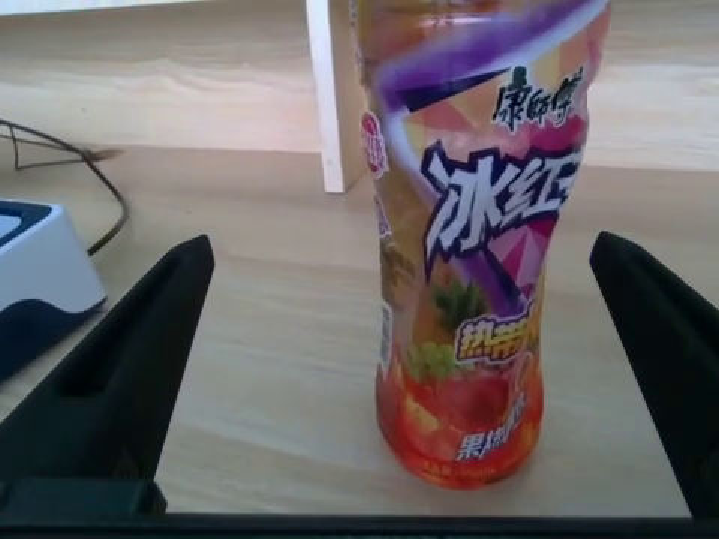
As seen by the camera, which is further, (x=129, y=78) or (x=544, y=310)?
(x=129, y=78)

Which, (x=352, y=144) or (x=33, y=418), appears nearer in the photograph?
(x=33, y=418)

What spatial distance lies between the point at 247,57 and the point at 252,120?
0.066 m

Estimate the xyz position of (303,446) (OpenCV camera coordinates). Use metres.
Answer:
(-0.024, 0.076, 0.211)

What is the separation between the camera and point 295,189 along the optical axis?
45.7 cm

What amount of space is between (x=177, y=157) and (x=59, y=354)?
34.4cm

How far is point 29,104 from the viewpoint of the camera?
64.8 cm

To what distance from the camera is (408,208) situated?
0.130 meters

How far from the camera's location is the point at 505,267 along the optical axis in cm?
13.3

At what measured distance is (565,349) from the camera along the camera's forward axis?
244mm

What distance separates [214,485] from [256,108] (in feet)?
1.424

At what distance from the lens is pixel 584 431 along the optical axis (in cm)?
20.2

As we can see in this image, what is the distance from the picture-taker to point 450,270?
0.439ft

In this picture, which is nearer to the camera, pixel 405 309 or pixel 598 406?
pixel 405 309

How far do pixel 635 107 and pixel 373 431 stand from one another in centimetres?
35.7

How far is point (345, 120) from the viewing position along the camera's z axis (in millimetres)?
432

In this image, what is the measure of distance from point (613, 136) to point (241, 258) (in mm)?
329

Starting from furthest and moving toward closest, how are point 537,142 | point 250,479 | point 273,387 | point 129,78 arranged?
point 129,78 → point 273,387 → point 250,479 → point 537,142

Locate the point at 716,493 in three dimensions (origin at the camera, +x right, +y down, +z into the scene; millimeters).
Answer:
(57, 36, 77)

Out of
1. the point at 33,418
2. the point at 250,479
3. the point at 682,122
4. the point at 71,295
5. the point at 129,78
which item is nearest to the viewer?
the point at 33,418

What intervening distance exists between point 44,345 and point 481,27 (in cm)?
27.8

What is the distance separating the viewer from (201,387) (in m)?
0.247

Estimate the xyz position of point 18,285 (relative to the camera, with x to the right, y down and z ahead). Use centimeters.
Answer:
(-17.4, 0.8, 25.3)
